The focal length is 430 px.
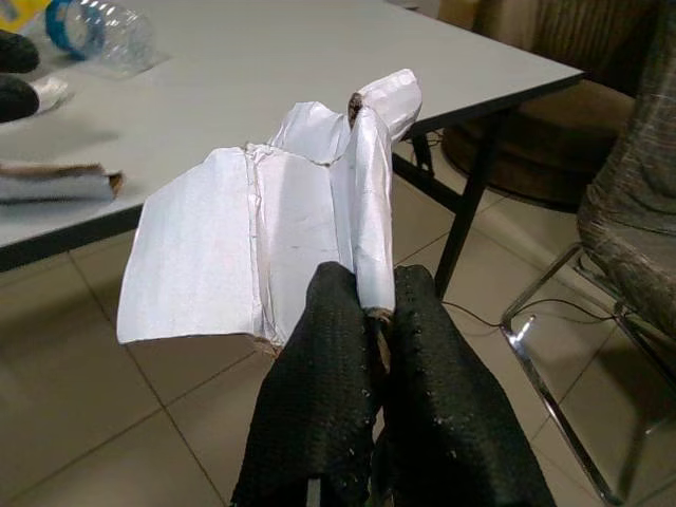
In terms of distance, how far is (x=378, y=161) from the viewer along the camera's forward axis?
0.343 ft

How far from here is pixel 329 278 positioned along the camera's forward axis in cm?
9.9

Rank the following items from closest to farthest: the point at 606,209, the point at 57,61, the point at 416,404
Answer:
the point at 416,404, the point at 57,61, the point at 606,209

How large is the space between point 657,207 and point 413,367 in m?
0.930

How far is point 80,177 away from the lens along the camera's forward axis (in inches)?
9.23

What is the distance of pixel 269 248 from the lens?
0.120 metres

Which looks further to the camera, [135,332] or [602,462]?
[602,462]

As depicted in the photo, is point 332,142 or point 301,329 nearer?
point 301,329

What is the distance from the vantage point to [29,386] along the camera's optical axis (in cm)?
86.5

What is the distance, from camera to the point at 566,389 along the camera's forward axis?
95.8cm

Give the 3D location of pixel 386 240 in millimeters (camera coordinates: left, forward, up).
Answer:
(-10, 92, 2)

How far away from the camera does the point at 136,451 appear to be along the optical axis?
808 mm

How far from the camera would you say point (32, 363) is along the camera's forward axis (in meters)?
0.896

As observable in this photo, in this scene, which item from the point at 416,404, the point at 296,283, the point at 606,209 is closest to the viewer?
the point at 416,404

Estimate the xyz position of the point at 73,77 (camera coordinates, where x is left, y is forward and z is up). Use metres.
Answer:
(0.233, 0.374, 0.151)

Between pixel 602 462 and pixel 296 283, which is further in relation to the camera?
pixel 602 462

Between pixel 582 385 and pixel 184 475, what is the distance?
2.826 ft

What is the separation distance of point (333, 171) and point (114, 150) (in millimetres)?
224

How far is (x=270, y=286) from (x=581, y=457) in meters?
0.963

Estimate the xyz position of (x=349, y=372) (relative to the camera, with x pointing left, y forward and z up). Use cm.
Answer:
(-0.1, 6.2, -1.8)

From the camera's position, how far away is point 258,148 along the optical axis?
5.38 inches

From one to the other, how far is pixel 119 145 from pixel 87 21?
0.156 metres

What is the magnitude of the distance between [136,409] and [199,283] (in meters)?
0.885
